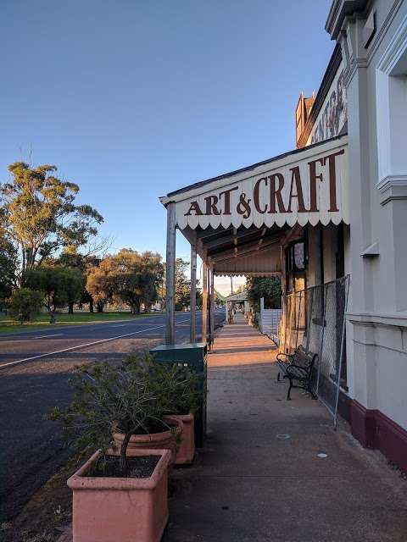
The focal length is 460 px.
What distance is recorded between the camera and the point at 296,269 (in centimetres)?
1355

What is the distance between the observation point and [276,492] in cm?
408

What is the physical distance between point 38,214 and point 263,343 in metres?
34.7

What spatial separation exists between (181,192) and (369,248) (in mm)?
2574

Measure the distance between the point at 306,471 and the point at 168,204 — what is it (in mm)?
3716

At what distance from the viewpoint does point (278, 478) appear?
14.4 ft

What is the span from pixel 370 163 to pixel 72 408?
160 inches

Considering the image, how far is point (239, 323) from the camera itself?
40.0 meters

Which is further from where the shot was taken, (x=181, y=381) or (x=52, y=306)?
(x=52, y=306)

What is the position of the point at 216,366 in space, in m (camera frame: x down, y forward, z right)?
(2.60, 12.64, 0.36)

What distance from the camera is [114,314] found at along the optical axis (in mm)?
74000

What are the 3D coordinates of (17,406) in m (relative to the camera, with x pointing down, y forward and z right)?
(2.37, 8.08, -3.24)

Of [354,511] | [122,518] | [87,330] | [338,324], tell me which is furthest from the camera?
[87,330]

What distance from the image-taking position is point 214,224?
20.7 ft

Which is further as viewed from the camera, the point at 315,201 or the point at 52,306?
the point at 52,306

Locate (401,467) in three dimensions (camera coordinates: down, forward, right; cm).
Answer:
(184, 435, 186)

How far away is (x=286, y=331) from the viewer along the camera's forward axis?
46.6ft

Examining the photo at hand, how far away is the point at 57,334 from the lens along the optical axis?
25.2m

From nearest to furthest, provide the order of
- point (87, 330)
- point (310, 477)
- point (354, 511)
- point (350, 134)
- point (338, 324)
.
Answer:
point (354, 511) → point (310, 477) → point (350, 134) → point (338, 324) → point (87, 330)

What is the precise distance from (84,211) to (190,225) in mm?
47514

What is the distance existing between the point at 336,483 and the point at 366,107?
4.05m

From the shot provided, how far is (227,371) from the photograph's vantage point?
11.6m

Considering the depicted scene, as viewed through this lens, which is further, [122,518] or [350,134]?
[350,134]
